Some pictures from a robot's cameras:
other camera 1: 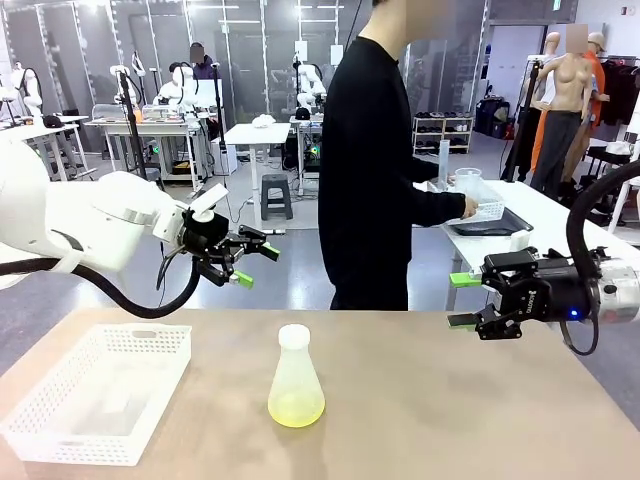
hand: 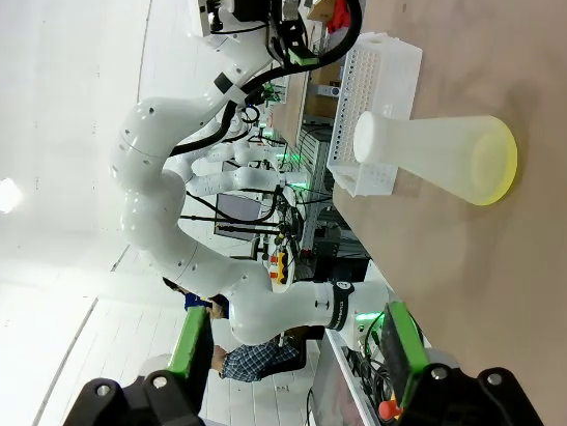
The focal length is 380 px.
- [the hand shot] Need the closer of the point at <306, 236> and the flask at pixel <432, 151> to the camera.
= flask at pixel <432, 151>
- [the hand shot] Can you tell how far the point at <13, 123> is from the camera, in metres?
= 3.70
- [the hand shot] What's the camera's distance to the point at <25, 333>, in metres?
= 2.67
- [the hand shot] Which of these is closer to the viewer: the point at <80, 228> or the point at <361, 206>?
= point at <361, 206>
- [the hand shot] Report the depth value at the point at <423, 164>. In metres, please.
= 0.30
